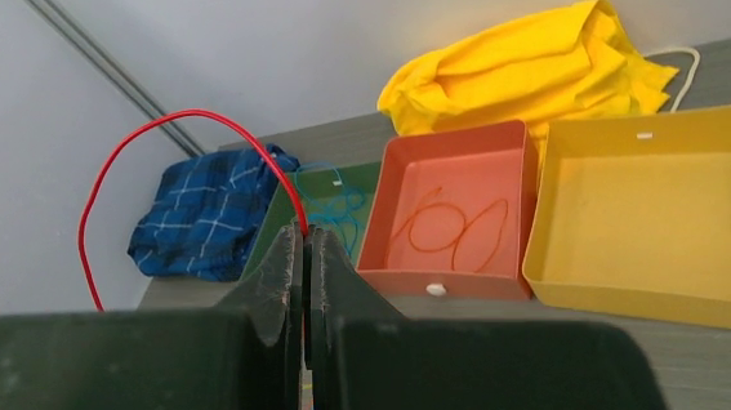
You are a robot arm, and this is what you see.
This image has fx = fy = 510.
[INFO] the red tray located at 451,218 span across (m): 0.189
[INFO] the red tray located at 451,218 distance to camera (m): 0.626
[INFO] farthest of the green tray located at 360,177 and the yellow bin: green tray
